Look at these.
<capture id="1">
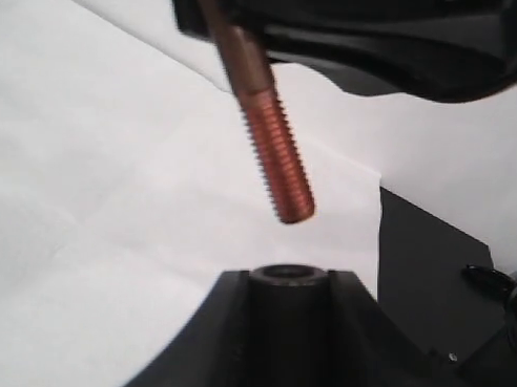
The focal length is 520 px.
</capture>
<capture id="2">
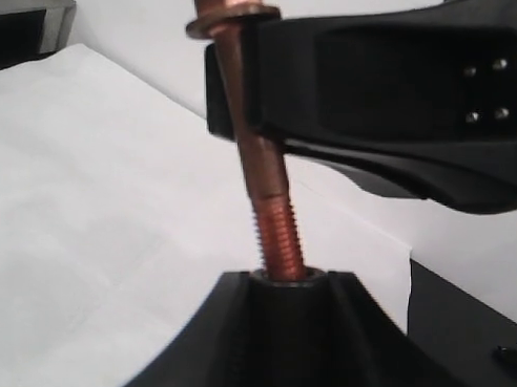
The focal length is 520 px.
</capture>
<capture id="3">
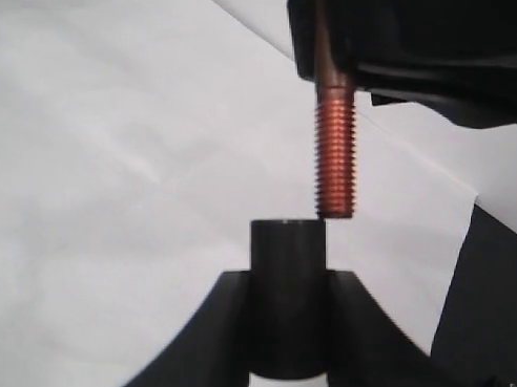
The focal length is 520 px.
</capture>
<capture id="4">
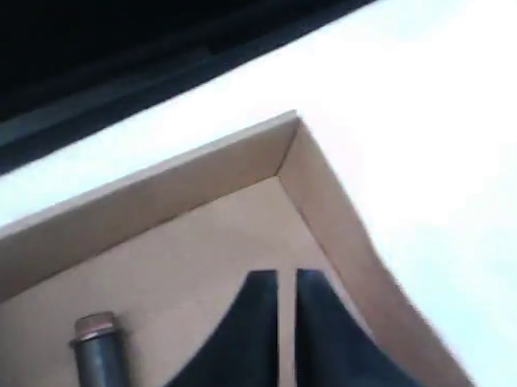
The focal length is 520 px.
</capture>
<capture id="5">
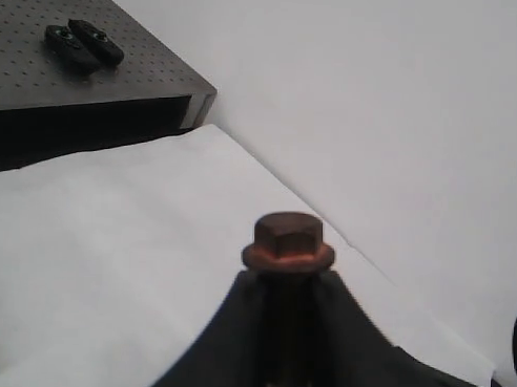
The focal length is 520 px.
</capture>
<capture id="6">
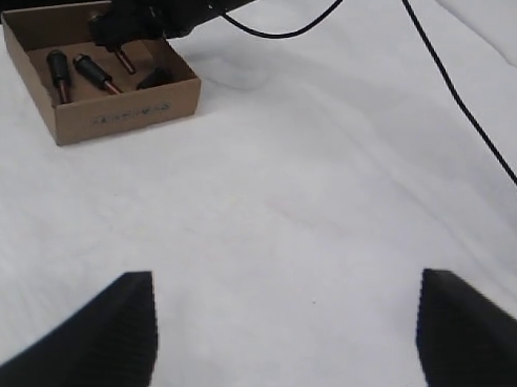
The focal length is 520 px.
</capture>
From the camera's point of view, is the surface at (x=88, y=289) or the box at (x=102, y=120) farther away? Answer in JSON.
{"answer": "box at (x=102, y=120)"}
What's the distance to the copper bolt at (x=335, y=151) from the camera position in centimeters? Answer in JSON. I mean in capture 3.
{"answer_cm": 10.0}
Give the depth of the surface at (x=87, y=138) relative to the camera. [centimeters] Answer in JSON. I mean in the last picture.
{"answer_cm": 49.9}
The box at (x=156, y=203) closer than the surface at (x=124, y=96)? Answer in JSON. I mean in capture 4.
{"answer": true}
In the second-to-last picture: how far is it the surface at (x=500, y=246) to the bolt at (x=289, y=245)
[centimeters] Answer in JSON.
{"answer_cm": 62.6}
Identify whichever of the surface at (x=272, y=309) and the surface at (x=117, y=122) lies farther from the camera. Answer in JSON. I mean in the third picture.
{"answer": "surface at (x=117, y=122)"}
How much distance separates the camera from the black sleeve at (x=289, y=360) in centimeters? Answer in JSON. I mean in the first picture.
{"answer_cm": 10.4}
